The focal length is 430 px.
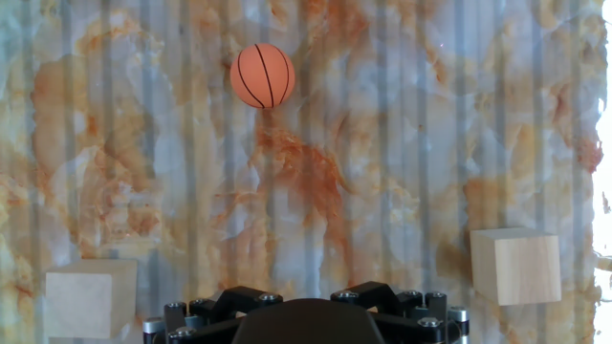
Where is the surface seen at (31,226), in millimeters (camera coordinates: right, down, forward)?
(-286, 50, 444)

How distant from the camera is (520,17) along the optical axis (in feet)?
1.463

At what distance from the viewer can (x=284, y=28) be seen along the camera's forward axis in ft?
1.454

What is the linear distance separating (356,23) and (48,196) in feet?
1.186

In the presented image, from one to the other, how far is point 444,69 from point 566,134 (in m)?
0.145

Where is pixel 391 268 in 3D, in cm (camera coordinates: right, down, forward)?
(8.5, 9.4, 45.2)

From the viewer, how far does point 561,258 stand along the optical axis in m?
0.454

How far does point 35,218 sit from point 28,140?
0.261 feet

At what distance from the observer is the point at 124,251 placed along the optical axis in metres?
0.446

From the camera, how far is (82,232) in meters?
0.445

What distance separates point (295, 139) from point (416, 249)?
0.170 meters

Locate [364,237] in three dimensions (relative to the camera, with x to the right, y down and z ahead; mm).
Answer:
(57, 62, 450)

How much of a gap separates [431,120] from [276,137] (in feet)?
0.528

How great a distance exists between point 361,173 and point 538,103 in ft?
0.644

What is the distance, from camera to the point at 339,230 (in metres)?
0.450

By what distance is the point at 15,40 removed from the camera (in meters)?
0.439

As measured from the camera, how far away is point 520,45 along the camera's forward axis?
0.447 m

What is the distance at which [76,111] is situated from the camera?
1.450ft
